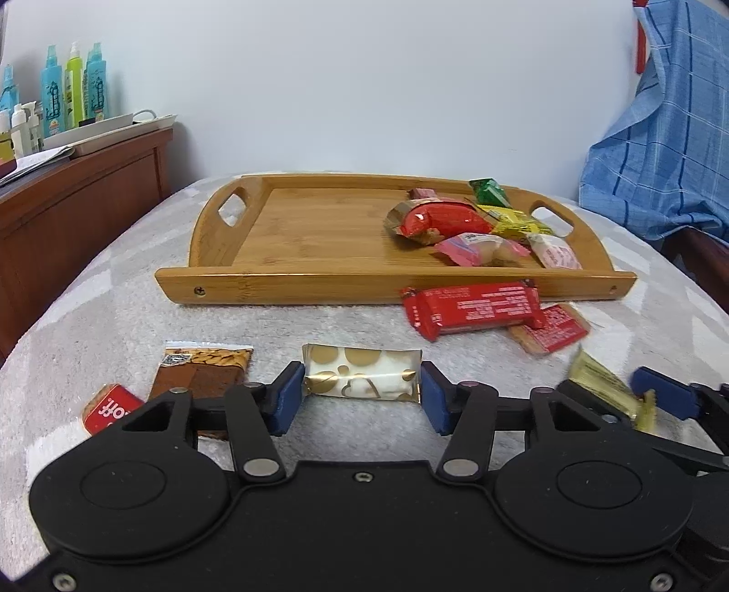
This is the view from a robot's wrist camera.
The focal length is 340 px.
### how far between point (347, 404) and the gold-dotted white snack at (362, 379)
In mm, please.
22 millimetres.

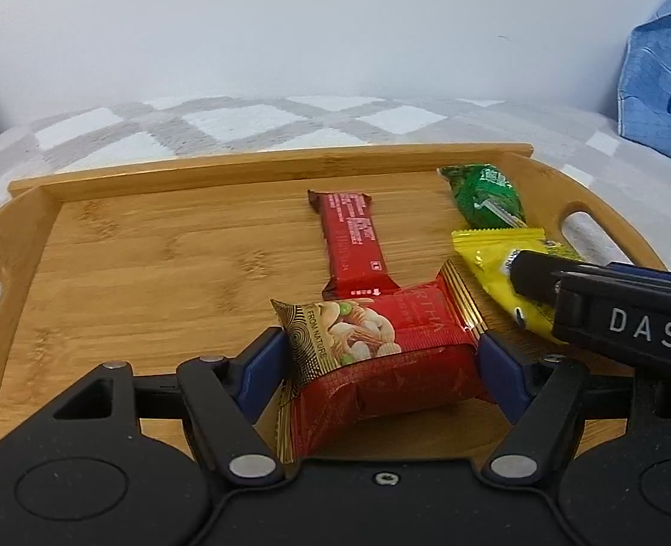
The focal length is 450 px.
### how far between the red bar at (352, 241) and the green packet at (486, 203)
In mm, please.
74 millimetres.

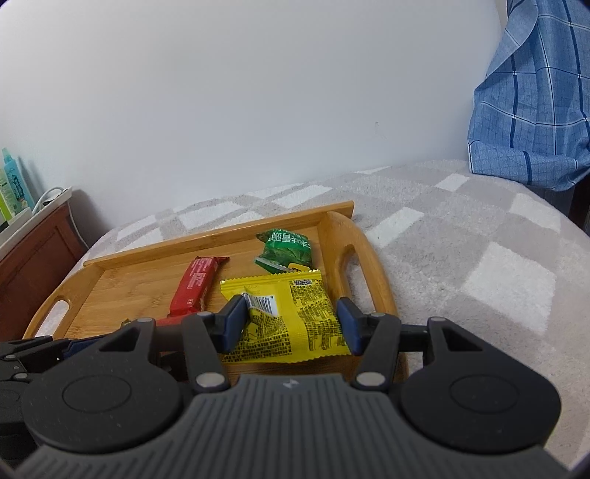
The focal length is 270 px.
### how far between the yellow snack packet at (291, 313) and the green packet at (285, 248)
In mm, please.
92 millimetres.

